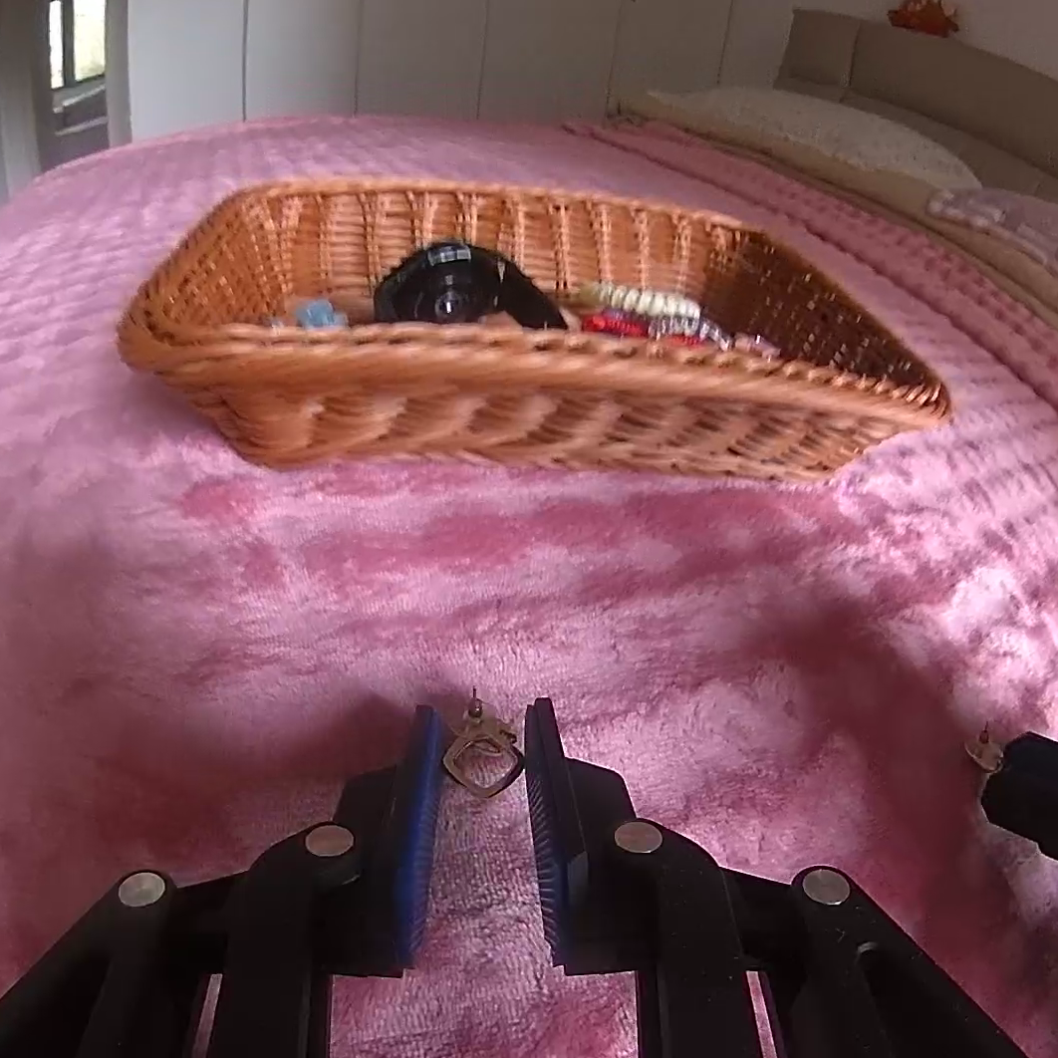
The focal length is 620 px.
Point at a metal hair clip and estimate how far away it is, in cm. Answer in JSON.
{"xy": [484, 737], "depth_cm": 13.2}
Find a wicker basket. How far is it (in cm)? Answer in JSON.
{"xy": [296, 396], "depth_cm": 15.2}
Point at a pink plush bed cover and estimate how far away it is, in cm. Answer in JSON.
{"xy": [14, 643], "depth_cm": 13.0}
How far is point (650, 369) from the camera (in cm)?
14.9
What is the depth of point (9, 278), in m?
0.317
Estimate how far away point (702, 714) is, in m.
0.144
